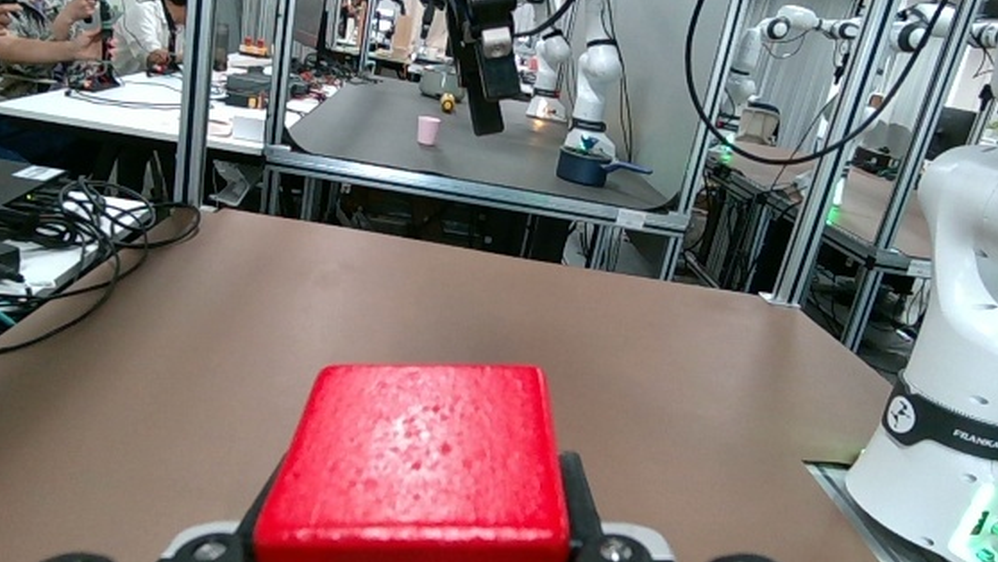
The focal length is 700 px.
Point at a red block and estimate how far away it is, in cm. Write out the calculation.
Position in the image: (410, 530)
Endpoints: (265, 507), (564, 507)
Size in the image = 564 - 265 = 299 px
Actual size ~ 4.7 cm
Distance = focal length * actual size / size in the image = 700 * 4.7 / 299 = 11.0 cm
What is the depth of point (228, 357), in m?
0.834
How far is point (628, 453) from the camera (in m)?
0.794
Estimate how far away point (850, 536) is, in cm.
71.8
